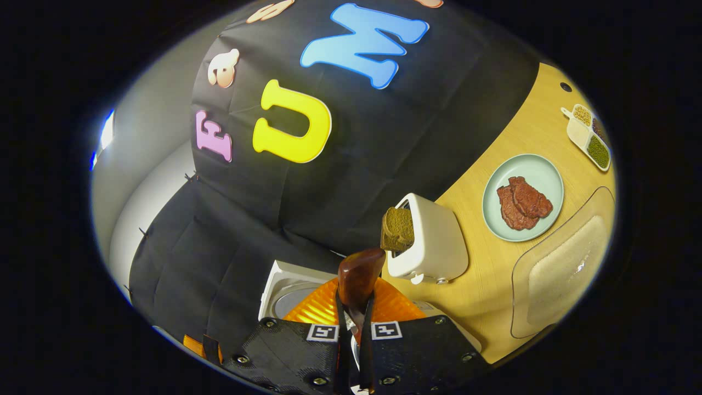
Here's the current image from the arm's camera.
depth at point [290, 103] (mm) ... 470
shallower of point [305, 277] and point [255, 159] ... point [305, 277]
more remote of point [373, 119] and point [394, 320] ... point [373, 119]
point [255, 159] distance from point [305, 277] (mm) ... 605
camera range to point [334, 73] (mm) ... 381
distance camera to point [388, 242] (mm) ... 380
